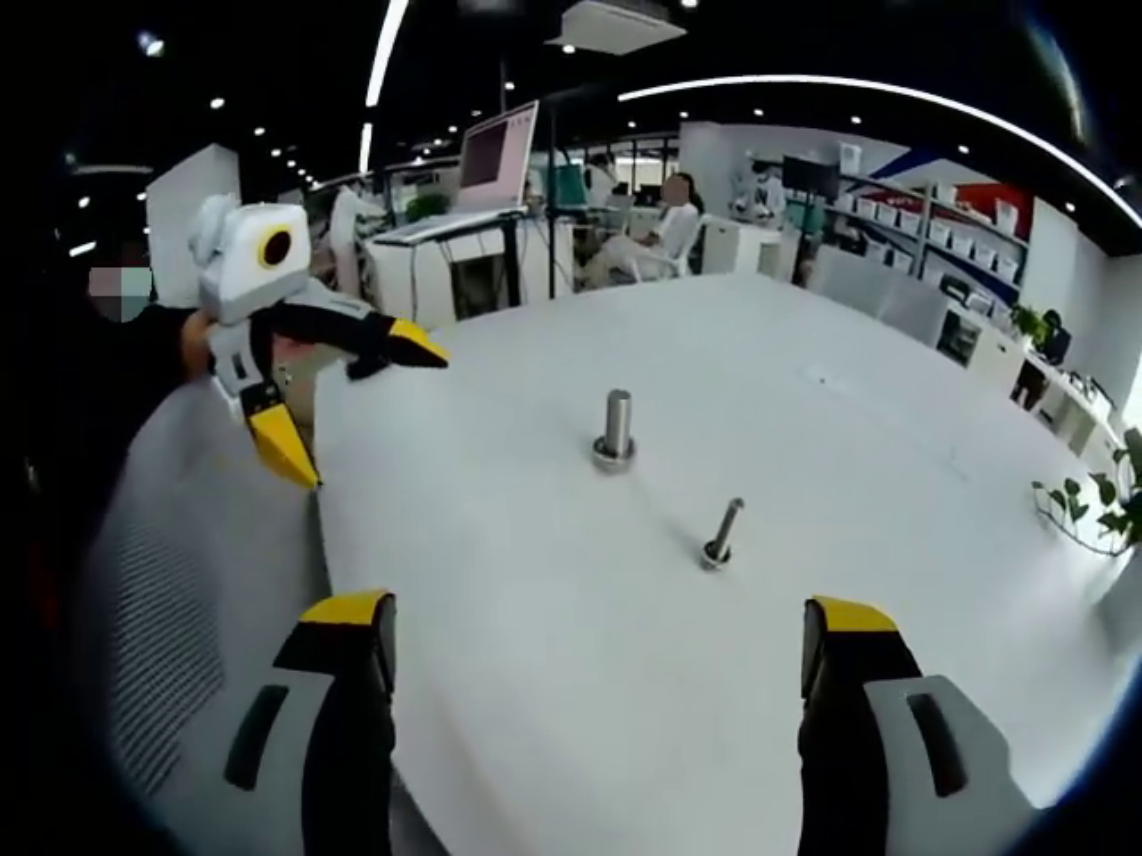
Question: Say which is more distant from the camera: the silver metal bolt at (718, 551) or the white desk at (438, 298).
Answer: The white desk

